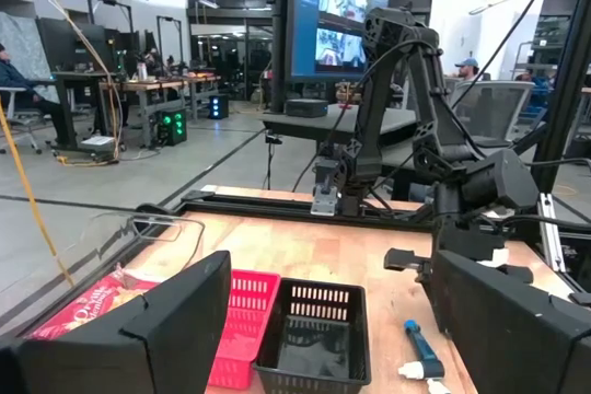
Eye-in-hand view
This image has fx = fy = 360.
**Question:** Suppose the gripper grabbed at its current spot and missed the red food packet near <117, 288>; from the camera's view, was the miss to the left or right of the red food packet near <117, 288>?
**Answer:** Right

**Question:** If a printed copy of the photo were rotated by 180 degrees once, where would the red food packet near <117, 288> be, left or right?
**Answer:** Right

